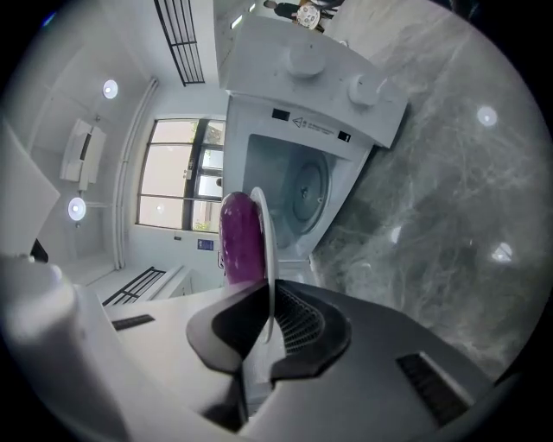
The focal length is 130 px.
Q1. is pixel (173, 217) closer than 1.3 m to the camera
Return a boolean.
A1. False

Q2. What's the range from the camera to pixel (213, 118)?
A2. 3.03 m.

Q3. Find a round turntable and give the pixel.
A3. (302, 194)

